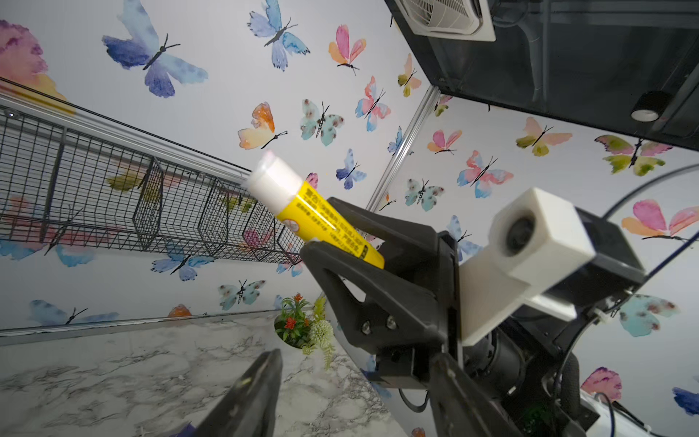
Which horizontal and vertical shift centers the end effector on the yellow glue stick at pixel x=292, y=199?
left 2.7 centimetres, then up 4.7 centimetres

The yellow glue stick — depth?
11.0 centimetres

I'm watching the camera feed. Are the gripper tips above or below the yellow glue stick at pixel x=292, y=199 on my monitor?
below

